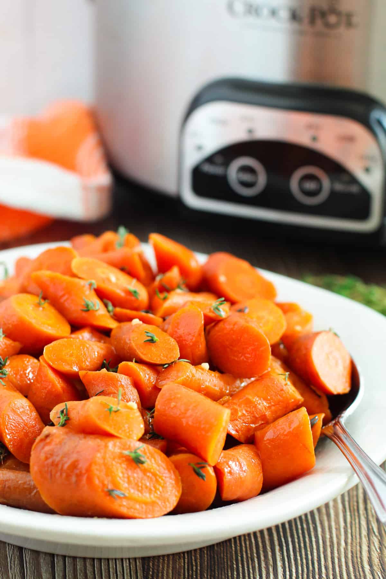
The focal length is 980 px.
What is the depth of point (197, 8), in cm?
48.5
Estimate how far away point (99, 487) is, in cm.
28.1
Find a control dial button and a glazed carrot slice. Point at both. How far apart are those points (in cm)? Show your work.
Control dial button: at (246, 176), depth ~ 50.7 cm
Glazed carrot slice: at (102, 475), depth ~ 28.3 cm
Offset in the image plane ~ 12.5 cm
Depth offset = 50.7 - 28.3 = 22.4 cm
Total distance = sqrt(offset in the image plane**2 + depth offset**2) = sqrt(12.5**2 + 22.4**2) = 25.7 cm
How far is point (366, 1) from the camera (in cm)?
45.8
